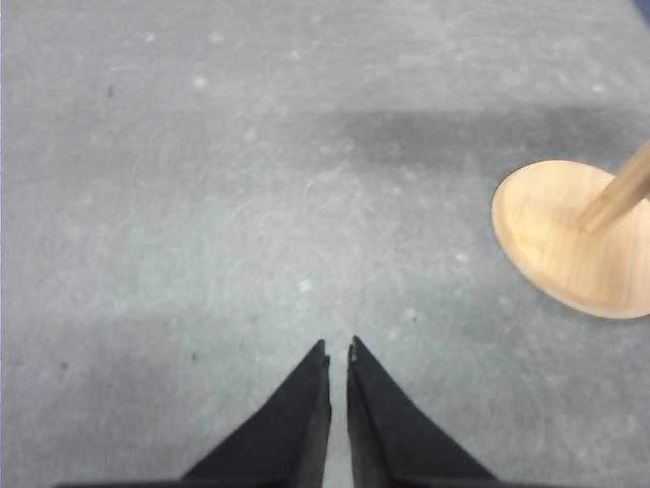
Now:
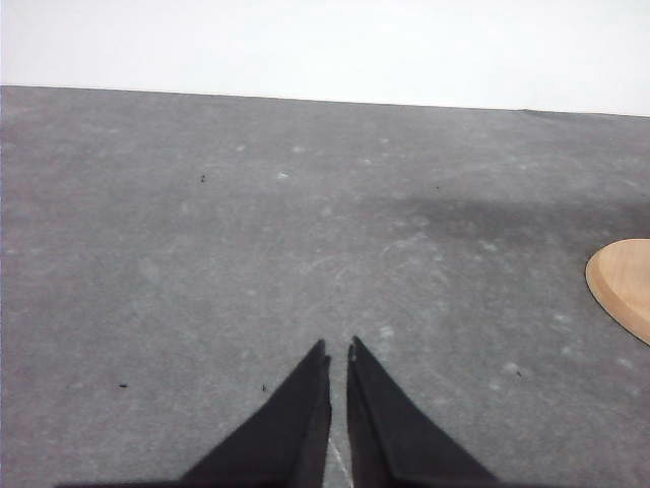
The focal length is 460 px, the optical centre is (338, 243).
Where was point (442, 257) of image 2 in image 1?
[363, 192]
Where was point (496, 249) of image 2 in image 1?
[415, 178]
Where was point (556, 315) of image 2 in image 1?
[456, 255]
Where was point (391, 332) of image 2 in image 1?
[309, 286]
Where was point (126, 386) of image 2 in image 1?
[67, 366]
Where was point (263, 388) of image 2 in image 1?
[193, 357]
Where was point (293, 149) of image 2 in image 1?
[211, 39]
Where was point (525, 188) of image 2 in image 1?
[457, 90]
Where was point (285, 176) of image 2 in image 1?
[204, 82]
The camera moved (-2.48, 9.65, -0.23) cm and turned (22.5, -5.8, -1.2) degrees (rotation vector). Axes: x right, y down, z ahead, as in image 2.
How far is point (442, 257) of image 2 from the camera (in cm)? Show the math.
Match in image 1: (363, 192)
Lens distortion: small
Without the rotation = (363, 192) rotated by (-22.5, 5.8, 1.2) degrees = (412, 378)
Disparity in y = 378 − 257 = 121 px
Pixels from centre = 378 − 243 = 135 px
Depth = (focal length × move down − pixels from centre × move ahead) ÷ disparity = (460 × 9.65 − 135 × (-0.23)) ÷ 121 = (4439 − (-31.05)) ÷ 121 = 4470.05 ÷ 121 = 36.9 cm
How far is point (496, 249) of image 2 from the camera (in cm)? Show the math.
Match in image 1: (415, 178)
Lens distortion: small
Without the rotation = (415, 178) rotated by (-22.5, 5.8, 1.2) degrees = (466, 365)
Disparity in y = 365 − 249 = 116 px
Pixels from centre = 365 − 243 = 122 px
Depth = (focal length × move down − pixels from centre × move ahead) ÷ disparity = (460 × 9.65 − 122 × (-0.23)) ÷ 116 = (4439 − (-28.06)) ÷ 116 = 4467.06 ÷ 116 = 38.5 cm
